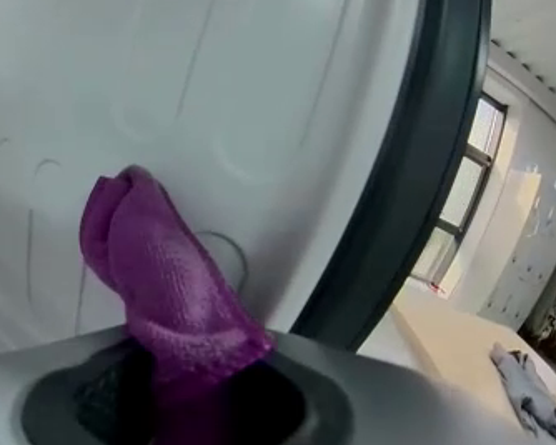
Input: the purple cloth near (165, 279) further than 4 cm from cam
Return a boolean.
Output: True
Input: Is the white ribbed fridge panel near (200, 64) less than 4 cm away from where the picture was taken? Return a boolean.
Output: False
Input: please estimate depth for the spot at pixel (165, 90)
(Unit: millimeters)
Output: About 98 mm
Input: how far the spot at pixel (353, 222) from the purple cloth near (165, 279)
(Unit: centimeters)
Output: About 7.8 cm
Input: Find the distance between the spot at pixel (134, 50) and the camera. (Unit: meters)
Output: About 0.093 m
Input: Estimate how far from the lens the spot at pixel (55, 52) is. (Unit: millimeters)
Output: About 92 mm
